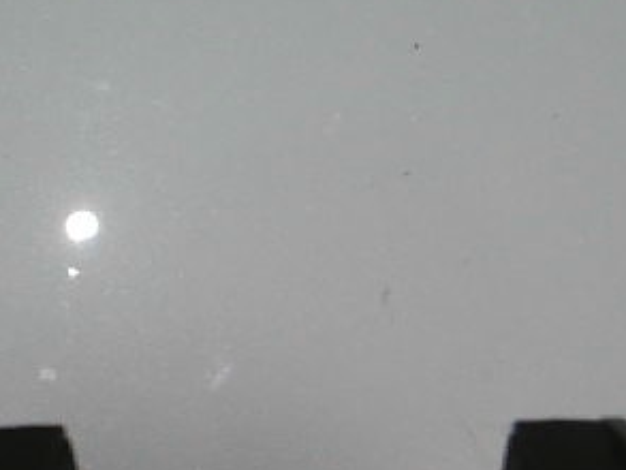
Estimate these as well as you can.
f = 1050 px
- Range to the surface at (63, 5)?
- 17.7 inches.
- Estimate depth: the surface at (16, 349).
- 14.5 inches.
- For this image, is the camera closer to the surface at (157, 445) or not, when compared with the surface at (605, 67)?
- Yes.
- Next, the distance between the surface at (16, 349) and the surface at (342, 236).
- 4.9 inches.
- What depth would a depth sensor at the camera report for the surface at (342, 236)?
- 15.4 inches.
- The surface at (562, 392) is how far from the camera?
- 14.2 inches.
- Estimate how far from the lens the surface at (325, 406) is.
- 14.1 inches.
